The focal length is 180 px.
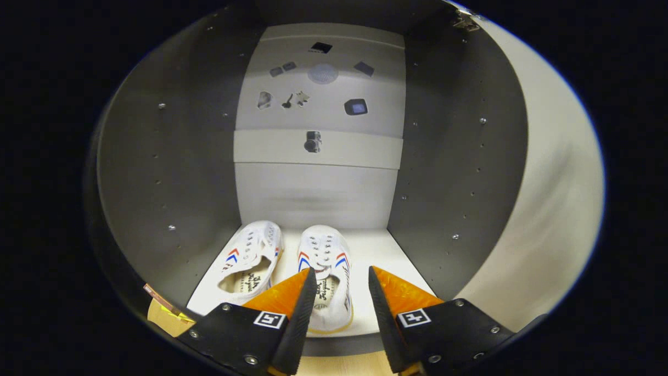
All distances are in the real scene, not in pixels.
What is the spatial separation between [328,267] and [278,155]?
246mm

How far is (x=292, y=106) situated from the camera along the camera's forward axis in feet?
1.016

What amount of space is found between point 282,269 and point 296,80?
0.400 metres

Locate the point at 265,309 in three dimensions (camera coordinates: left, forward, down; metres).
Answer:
(0.042, 0.076, 0.081)

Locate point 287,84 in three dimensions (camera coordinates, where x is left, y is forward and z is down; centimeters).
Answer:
(9.6, 29.8, -23.9)

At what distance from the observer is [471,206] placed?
0.162 m

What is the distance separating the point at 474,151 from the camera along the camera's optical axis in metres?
0.157

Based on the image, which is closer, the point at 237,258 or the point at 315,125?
the point at 237,258

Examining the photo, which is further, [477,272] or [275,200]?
[275,200]

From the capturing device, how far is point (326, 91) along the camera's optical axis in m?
0.308

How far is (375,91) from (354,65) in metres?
0.088

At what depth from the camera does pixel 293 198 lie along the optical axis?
360 millimetres

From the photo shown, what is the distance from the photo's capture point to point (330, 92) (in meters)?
0.309

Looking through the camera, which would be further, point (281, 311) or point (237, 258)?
point (237, 258)

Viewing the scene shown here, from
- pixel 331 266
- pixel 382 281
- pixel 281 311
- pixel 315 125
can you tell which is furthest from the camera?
pixel 315 125

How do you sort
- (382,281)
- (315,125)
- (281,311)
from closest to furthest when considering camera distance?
(281,311) < (382,281) < (315,125)

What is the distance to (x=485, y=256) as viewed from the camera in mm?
126

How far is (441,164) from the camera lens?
0.224m

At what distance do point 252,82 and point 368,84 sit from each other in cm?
24.2

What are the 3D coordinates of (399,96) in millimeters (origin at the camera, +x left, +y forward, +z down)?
(-134, 314, -222)

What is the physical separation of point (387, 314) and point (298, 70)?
1.423 ft

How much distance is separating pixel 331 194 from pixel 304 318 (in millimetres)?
294

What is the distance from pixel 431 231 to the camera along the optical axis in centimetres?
23.9
